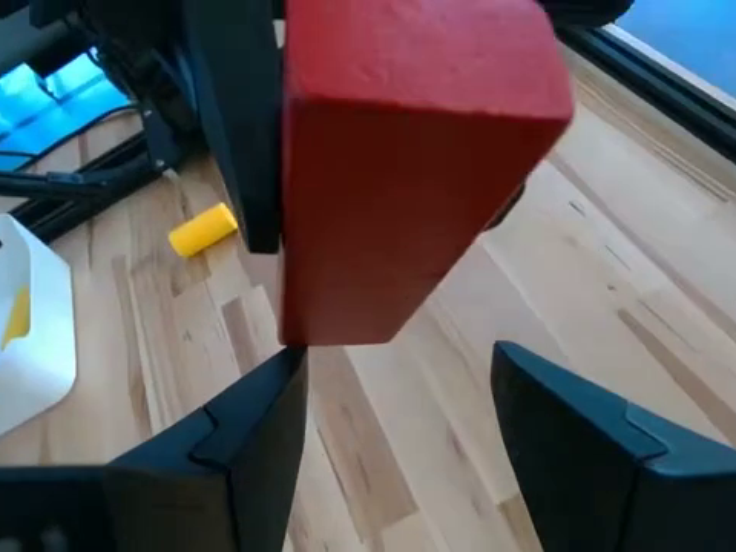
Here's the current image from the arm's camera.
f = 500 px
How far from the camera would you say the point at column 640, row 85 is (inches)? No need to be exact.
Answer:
That's 17 in.
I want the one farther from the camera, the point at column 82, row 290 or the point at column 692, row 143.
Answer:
The point at column 82, row 290 lies farther out.
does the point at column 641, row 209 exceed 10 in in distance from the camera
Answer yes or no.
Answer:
yes
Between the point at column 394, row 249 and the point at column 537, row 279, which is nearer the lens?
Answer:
The point at column 394, row 249 is nearer the lens.
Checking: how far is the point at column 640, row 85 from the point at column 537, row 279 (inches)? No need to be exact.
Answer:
roughly 8 in
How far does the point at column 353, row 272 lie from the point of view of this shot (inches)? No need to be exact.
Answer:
Roughly 3 in.
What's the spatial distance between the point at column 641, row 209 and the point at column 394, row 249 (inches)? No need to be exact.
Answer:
It comes to 14 in.
